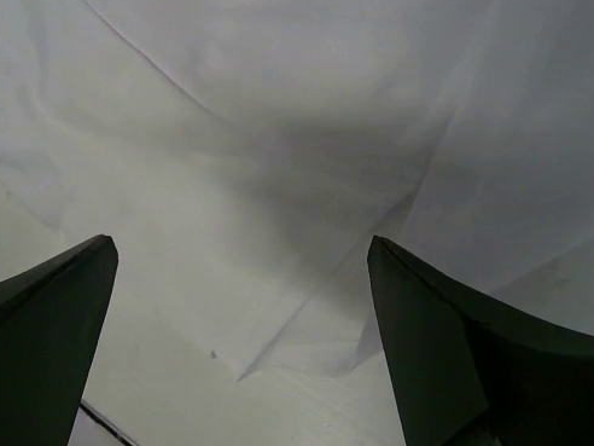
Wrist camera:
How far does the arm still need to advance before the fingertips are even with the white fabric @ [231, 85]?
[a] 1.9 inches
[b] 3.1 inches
b
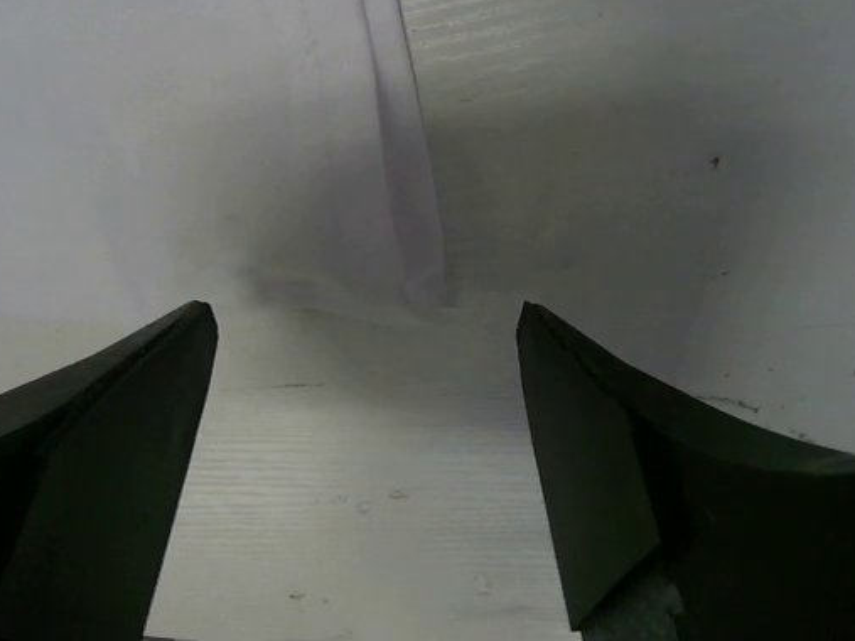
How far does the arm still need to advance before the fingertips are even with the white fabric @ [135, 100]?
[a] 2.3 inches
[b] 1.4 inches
b
